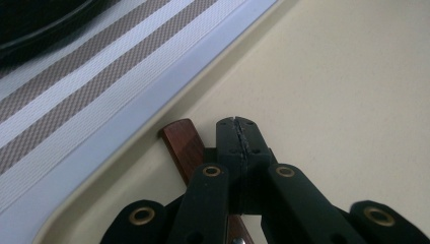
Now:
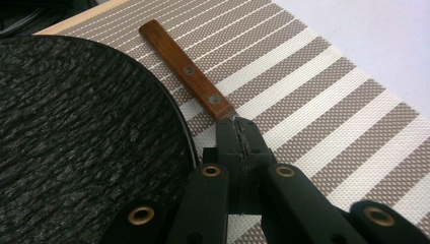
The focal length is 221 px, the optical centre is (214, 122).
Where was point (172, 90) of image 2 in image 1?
out of view
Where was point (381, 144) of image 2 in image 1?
out of view
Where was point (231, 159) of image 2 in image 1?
on the gripper
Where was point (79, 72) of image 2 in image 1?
out of view
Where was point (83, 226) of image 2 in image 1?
out of view
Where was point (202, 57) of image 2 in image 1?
out of view
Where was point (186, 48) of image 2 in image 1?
out of view
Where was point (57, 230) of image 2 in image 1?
out of view
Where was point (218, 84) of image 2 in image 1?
out of view
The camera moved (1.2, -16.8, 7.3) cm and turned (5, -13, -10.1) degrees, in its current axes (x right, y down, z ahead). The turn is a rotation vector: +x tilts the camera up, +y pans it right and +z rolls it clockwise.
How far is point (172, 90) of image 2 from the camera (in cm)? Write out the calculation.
Same point in image 1: out of view, so can't triangulate
Estimated depth ≈ 14.4 cm
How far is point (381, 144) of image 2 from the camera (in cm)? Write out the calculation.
Same point in image 1: out of view, so can't triangulate
Estimated depth ≈ 12.5 cm
